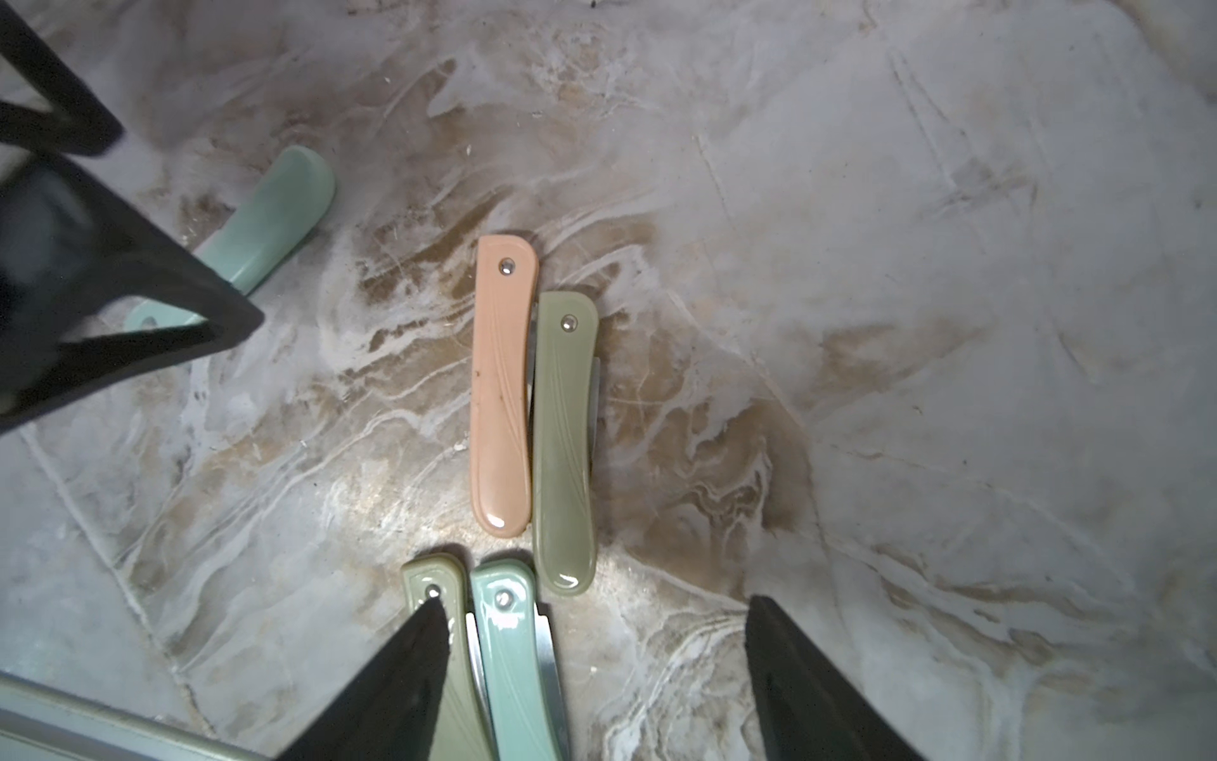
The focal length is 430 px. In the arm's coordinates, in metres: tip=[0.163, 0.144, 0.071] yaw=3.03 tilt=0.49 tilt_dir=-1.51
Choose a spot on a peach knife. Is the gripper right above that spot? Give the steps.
Peach knife: at (501, 389)
Where the gripper would land: (617, 529)
Offset right in the image ≈ -0.040 m
Offset up in the image ≈ 0.048 m
Image right, in the arm's axes = (cos(yaw), sin(yaw)) = (cos(3.03), sin(3.03)) = (-0.994, 0.111)
Image up, in the arm's axes = (-sin(yaw), cos(yaw)) = (-0.111, -0.994)
Move = offset right * image right + offset up * image up = -0.040 * (-0.994, 0.111) + 0.048 * (-0.111, -0.994) = (0.034, -0.052) m
Target = tip + move = (0.163, 0.144) + (0.034, -0.052) = (0.197, 0.092) m
Distance to move = sqrt(0.034^2 + (-0.052)^2) = 0.062 m
Lined up (within 0.02 m)? 0.062 >= 0.02, so no
